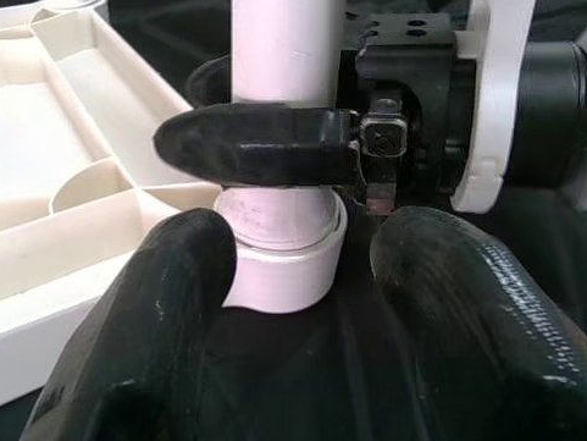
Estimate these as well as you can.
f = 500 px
The estimated distance from the surface at (331, 143) to the surface at (1, 182) is 161 mm.
Looking through the camera, the surface at (334, 185) is about 143 mm away.
The surface at (198, 254) is at a depth of 80 mm.
From the lens, the surface at (352, 191) is about 152 mm away.
Judging by eye, the surface at (109, 263) is 172 mm from the camera.
The estimated distance from the surface at (334, 185) to the surface at (109, 263) is 85 mm.
Of the surface at (1, 182) and the surface at (242, 26), the camera is closer to the surface at (242, 26).
